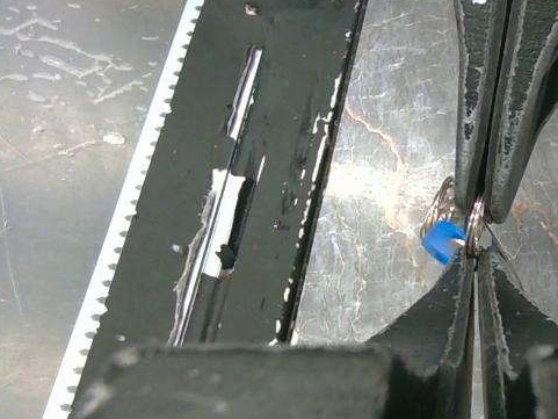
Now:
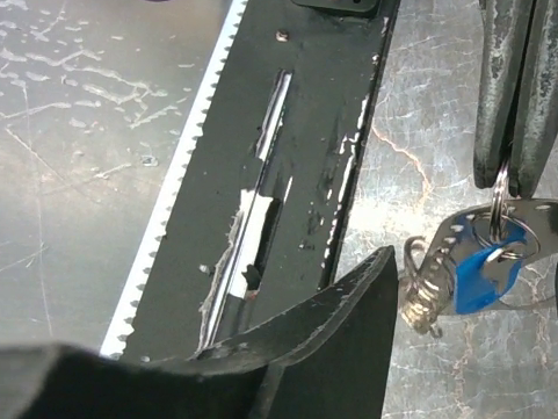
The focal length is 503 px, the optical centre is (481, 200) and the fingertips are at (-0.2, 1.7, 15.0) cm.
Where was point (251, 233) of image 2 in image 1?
[224, 213]
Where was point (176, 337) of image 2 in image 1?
[151, 316]
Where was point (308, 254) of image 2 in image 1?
[282, 235]
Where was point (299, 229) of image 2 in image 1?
[273, 209]
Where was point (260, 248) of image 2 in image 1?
[233, 228]
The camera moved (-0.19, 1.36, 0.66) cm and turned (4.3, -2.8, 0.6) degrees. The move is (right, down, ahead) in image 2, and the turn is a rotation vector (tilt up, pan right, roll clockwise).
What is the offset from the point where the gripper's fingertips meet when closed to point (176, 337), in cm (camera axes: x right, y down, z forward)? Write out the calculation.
Same point in image 1: (151, 316)
Lens distortion: small
Corrected for the turn = (151, 316) rotated by (-4.3, 2.8, -0.6) degrees = (180, 356)
Parallax in y = 356 − 337 = 19 px
Pixels from centre = 356 − 200 = 156 px
Depth = (focal length × move down − pixels from centre × move ahead) / parallax = (503 × 1.36 − 156 × 0.66) / 19 = (684.08 − 102.96) / 19 = 581.12 / 19 = 30.6 cm
Right of the camera ≈ -18.7 cm
Down from the camera ≈ 8.4 cm
Offset = (right, down, depth) − fingertips = (-18.7, 8.4, 30.6) − (-0.2, 1.7, 15.0) = (-18.5, 6.7, 15.6) cm
Between the fingers? no
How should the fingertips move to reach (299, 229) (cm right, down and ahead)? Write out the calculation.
Same point in image 1: (273, 209)
Lens distortion: small
Corrected for the turn = (273, 209) rotated by (-4.3, 2.8, -0.6) degrees = (301, 248)
Parallax in y = 248 − 229 = 19 px
Pixels from centre = 248 − 200 = 48 px
Depth = (focal length × move down − pixels from centre × move ahead) / parallax = (503 × 1.36 − 48 × 0.66) / 19 = (684.08 − 31.68) / 19 = 652.4 / 19 = 34.3 cm
Right of the camera = (x − centre x) × depth / focal length = (299 − 481) × 34.3 / 503 = -12.4 cm
Down from the camera = (y − centre y) × depth / focal length = (229 − 200) × 34.3 / 503 = 2.0 cm
Offset = (right, down, depth) − fingertips = (-12.4, 2.0, 34.3) − (-0.2, 1.7, 15.0) = (-12.2, 0.3, 19.3) cm
Between the fingers? no
